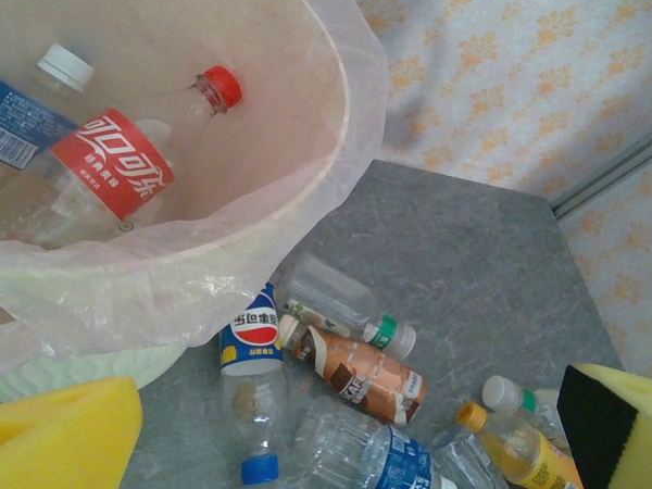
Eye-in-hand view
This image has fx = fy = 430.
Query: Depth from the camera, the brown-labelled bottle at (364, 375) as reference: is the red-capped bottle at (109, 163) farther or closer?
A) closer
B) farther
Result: A
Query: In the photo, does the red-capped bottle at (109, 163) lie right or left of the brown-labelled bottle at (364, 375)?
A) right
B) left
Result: B
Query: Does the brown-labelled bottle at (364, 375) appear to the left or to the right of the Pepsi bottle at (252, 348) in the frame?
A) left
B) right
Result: B
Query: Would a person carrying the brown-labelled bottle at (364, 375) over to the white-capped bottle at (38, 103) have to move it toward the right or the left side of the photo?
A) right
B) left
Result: B
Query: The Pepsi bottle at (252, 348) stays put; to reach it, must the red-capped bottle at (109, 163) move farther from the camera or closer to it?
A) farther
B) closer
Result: A
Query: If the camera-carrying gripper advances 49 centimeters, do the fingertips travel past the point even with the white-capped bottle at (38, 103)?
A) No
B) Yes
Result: B
